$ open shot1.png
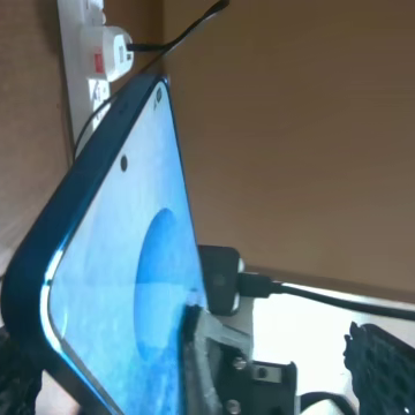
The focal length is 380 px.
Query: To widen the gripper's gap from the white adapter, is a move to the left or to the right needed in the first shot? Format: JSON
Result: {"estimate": "right"}
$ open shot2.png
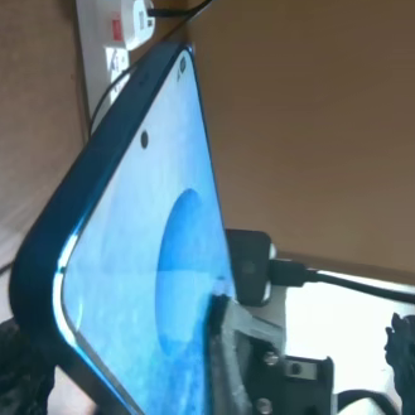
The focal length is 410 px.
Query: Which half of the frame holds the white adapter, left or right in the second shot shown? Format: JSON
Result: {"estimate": "left"}
